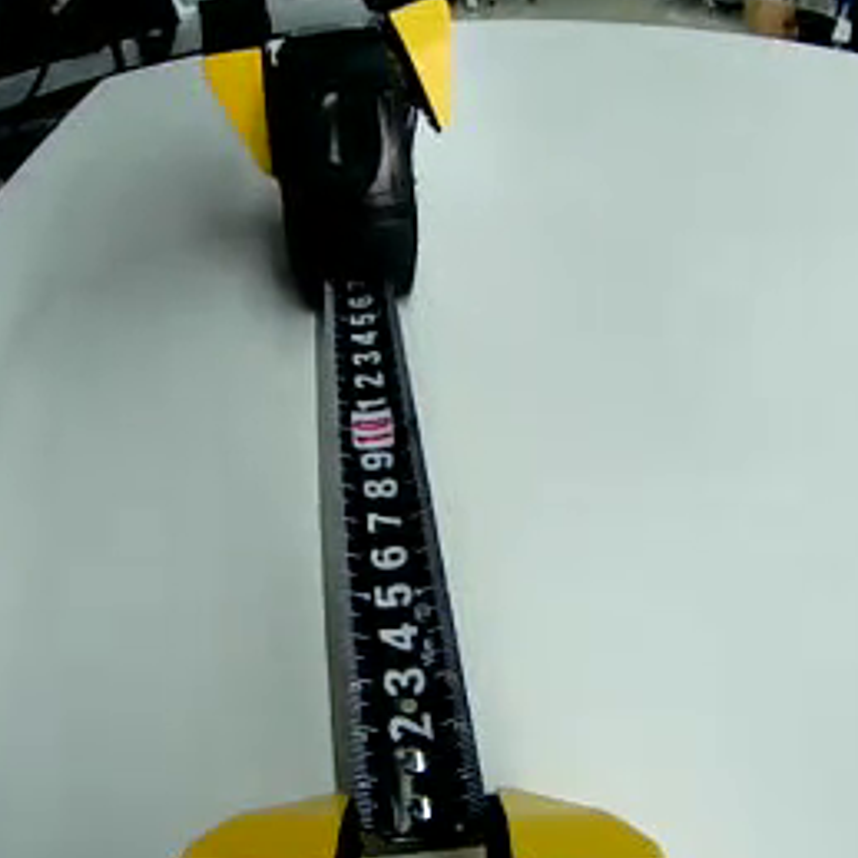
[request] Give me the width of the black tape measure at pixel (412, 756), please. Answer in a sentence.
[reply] The black tape measure at pixel (412, 756) is roughly 0.9 in across.
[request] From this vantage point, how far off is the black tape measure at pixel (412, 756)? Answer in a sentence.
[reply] The black tape measure at pixel (412, 756) has a depth from the camera of 4.7 in.
